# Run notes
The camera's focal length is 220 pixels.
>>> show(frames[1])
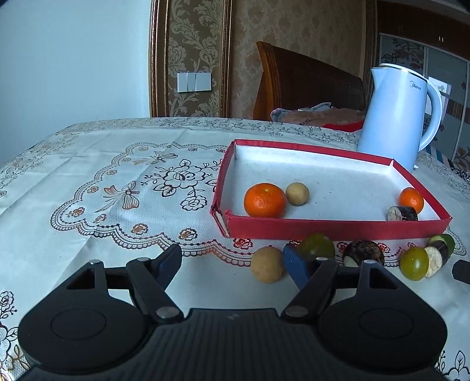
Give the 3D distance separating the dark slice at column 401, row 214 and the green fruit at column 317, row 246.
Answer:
About 12.9 centimeters.
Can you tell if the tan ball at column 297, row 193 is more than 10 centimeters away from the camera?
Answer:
Yes.
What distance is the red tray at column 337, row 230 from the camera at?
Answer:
About 19.0 centimeters.
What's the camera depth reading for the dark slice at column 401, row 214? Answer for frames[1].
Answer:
About 19.4 centimeters.
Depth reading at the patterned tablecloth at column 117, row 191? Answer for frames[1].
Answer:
About 26.5 centimeters.
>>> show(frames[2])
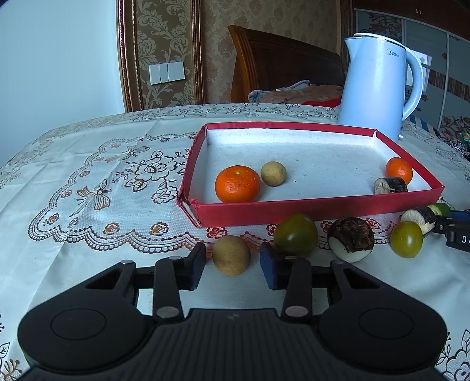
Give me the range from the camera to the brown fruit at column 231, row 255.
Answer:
About 14.1 centimeters.
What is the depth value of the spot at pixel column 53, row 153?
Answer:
About 36.7 centimeters.
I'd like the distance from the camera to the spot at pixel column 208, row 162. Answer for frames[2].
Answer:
About 28.9 centimeters.
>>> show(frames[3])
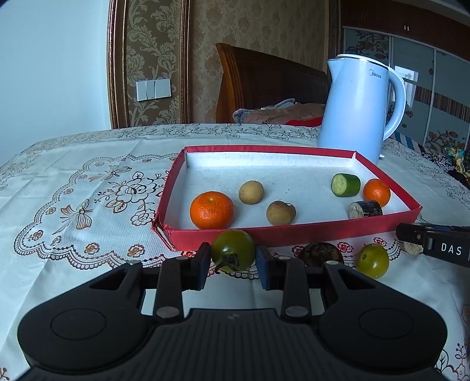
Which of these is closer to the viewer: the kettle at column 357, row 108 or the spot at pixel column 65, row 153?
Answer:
The kettle at column 357, row 108.
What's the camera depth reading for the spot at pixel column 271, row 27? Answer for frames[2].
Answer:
About 118.1 centimeters.
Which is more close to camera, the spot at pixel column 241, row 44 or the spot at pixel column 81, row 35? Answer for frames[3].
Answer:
The spot at pixel column 81, row 35.
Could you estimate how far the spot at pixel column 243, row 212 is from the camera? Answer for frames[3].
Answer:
About 25.0 centimeters.
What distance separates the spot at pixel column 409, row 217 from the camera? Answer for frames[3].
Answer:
About 21.2 centimeters.
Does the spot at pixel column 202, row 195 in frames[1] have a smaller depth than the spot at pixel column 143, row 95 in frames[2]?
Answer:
Yes.
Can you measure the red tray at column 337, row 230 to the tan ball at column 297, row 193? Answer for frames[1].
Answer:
About 6.9 centimeters.
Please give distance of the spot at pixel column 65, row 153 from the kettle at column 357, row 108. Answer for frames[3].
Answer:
About 66.1 centimeters.
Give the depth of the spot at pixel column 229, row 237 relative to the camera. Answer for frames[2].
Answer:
About 14.8 centimeters.
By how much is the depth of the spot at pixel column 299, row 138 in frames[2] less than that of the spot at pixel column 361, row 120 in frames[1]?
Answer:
109.3 centimeters.
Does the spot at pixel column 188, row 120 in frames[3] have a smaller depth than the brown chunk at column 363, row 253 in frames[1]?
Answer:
No.
